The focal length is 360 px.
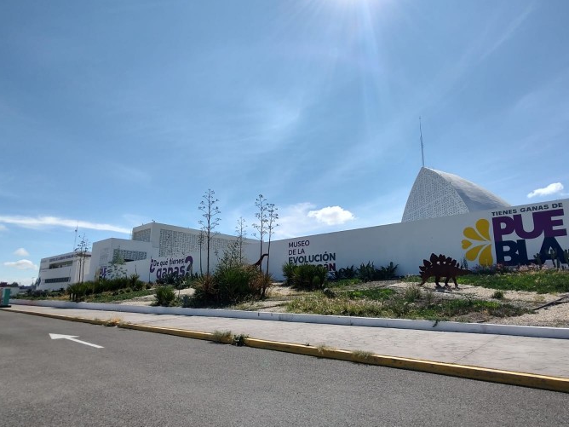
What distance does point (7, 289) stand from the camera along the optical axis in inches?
1377

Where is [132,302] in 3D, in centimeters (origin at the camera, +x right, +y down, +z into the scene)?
(-941, 561, 2233)

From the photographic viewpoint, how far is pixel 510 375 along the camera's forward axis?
473cm

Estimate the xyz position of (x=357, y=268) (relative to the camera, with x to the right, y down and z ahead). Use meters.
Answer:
(5.20, 3.95, 25.23)

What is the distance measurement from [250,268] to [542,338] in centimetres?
1376

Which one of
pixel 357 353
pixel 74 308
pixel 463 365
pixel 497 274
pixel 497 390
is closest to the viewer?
pixel 497 390

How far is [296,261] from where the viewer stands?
29323 mm

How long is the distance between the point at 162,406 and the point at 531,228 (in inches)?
828

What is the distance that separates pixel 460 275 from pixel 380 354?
42.3 ft

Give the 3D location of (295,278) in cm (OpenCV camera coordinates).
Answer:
(67, 375, 2030)

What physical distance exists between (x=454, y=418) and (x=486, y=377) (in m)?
1.77

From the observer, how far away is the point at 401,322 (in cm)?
935

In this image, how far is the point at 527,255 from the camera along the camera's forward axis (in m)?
18.9

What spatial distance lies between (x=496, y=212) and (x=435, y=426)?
20014mm

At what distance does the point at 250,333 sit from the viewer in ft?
31.0

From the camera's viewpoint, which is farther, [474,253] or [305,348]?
[474,253]

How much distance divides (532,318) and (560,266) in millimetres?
12091

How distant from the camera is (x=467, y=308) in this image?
1015 cm

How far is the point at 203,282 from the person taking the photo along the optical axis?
57.6 ft

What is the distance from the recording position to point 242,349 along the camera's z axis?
798 centimetres

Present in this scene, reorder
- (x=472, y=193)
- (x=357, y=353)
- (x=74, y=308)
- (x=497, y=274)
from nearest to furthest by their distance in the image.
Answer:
(x=357, y=353) → (x=497, y=274) → (x=74, y=308) → (x=472, y=193)

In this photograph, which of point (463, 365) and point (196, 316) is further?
point (196, 316)
